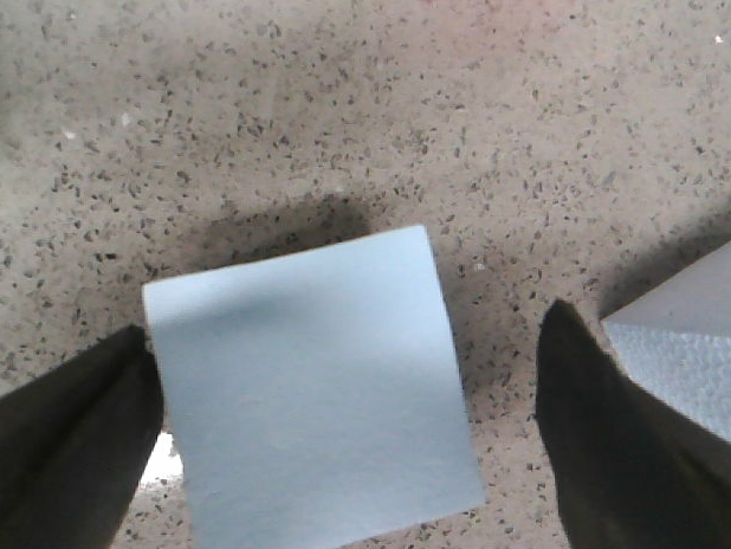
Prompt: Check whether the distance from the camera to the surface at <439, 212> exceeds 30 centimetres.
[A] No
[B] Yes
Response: [A] No

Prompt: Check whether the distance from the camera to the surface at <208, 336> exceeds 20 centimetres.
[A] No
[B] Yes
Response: [A] No

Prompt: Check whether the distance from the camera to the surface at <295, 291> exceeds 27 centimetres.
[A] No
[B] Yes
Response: [A] No

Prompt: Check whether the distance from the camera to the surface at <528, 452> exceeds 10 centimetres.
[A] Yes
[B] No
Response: [A] Yes

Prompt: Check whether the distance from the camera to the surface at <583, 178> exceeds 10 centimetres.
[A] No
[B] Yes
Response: [B] Yes

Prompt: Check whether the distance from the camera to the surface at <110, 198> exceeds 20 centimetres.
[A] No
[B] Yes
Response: [A] No

